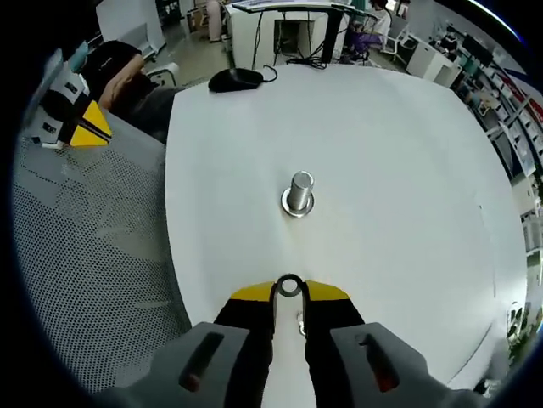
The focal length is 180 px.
Which is farther away in this picture, point (428, 153) or point (287, 262)? -> point (428, 153)
Not the pixel distance, the real one: how far is point (428, 153) from point (287, 262), in cm? -> 33.1
Which is more close to camera, point (250, 61) or point (324, 190)? -> point (324, 190)
What distance separates point (314, 223) from the camera, in cm? -> 20.1
how far between point (260, 204) and point (324, 190)
Report lengths in cm. -> 7.9
How far is point (250, 61) to point (314, 223), in cm? -> 217.2
Give me the depth of point (260, 204). Report lengths in cm. -> 20.8
